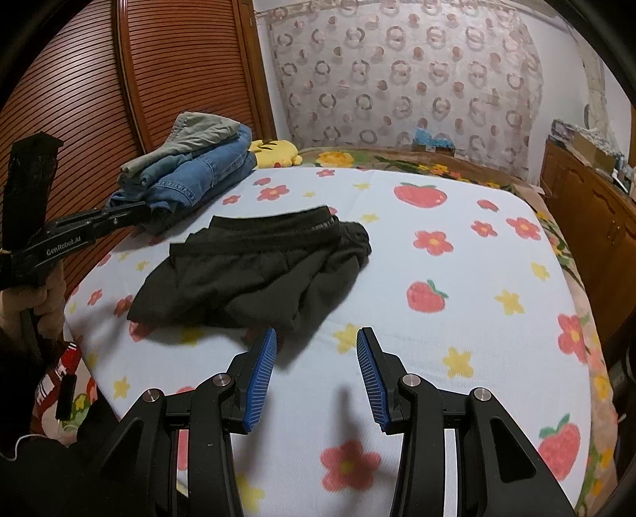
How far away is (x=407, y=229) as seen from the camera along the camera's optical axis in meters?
0.269

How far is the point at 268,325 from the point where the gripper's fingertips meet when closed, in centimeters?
4.4

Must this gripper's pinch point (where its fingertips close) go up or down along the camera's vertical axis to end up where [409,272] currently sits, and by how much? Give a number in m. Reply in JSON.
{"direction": "up", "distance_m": 0.035}

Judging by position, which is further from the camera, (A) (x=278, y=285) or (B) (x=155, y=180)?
(B) (x=155, y=180)

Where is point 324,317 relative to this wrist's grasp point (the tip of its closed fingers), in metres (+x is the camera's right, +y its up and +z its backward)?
(0.006, -0.001, -0.065)

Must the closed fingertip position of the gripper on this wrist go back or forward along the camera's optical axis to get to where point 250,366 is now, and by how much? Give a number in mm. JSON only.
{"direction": "back", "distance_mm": 41}

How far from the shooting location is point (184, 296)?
0.175 meters

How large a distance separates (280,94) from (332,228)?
2.376 meters

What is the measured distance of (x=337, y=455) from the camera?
11.6 centimetres

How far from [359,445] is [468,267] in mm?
188

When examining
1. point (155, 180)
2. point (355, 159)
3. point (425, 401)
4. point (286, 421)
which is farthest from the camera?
point (355, 159)

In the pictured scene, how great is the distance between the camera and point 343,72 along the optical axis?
154.7 cm

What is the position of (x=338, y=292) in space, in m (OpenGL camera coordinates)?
(0.018, -0.018, -0.199)

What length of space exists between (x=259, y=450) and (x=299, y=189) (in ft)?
1.176

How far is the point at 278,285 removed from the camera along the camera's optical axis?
0.577ft

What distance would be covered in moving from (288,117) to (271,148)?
1245 millimetres

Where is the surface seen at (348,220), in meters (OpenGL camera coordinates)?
(0.039, 0.061, -0.296)

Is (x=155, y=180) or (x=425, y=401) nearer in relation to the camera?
(x=425, y=401)

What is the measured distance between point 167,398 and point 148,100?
3.444 ft

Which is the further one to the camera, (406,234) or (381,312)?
(406,234)

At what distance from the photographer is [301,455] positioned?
4.67 inches

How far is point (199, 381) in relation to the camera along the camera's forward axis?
161mm

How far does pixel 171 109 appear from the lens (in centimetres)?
71.9

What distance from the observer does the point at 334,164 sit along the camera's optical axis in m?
1.201

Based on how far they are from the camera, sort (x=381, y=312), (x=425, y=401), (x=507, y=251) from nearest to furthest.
1. (x=425, y=401)
2. (x=381, y=312)
3. (x=507, y=251)

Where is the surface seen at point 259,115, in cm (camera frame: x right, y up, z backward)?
(-32.6, 90.0, -121.7)

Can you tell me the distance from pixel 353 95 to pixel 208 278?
2118mm
